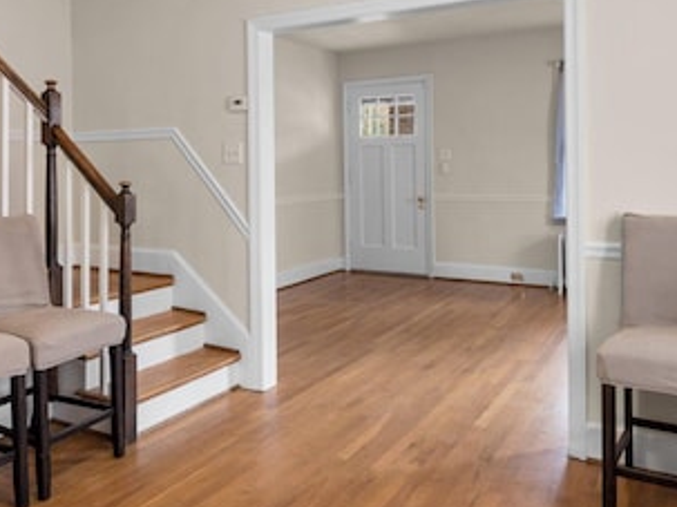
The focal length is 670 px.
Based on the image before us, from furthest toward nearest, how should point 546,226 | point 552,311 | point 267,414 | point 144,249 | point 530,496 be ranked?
point 546,226
point 552,311
point 144,249
point 267,414
point 530,496

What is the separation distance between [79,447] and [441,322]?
3.16 meters

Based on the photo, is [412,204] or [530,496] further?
[412,204]

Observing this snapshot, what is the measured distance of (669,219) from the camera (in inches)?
109

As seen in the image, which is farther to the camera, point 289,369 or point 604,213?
point 289,369

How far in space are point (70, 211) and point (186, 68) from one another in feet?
4.03

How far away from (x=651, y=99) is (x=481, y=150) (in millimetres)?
4350

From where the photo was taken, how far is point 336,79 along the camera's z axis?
7.67m

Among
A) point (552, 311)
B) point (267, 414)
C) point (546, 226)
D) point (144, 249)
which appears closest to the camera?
point (267, 414)

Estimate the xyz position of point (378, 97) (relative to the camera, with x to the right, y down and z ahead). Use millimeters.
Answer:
(433, -1809, 7597)

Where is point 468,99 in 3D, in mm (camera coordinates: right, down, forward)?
(1337, -1655, 7140)

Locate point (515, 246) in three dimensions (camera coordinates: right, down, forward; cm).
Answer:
(175, -11, 712)

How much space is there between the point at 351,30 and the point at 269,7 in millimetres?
2899

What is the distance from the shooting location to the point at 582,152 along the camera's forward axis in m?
2.95

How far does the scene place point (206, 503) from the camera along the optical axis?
2.60 metres

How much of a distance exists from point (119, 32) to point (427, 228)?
427 cm

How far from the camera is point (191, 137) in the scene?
3905mm

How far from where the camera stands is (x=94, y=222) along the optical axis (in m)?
4.70

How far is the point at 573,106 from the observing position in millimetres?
2946

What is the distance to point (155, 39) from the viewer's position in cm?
394

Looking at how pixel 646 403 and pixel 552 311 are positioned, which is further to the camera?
pixel 552 311

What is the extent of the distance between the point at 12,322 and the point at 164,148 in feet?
5.75

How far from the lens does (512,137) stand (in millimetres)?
7022
